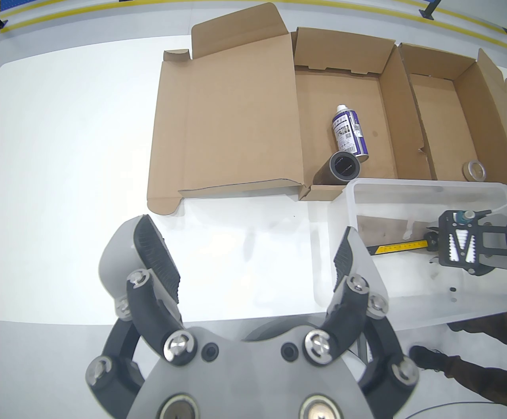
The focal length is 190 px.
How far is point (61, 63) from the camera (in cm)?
39.3
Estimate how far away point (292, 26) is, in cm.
43.7
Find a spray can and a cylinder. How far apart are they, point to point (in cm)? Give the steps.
Spray can: at (347, 130), depth: about 33.1 cm
Cylinder: at (340, 168), depth: about 30.7 cm
Offset across the image: about 7.9 cm
Depth offset = 33.1 - 30.7 = 2.4 cm
Distance = sqrt(offset across the image^2 + depth offset^2) = sqrt(7.9^2 + 2.4^2) = 8.3 cm
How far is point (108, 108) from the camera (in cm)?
37.2
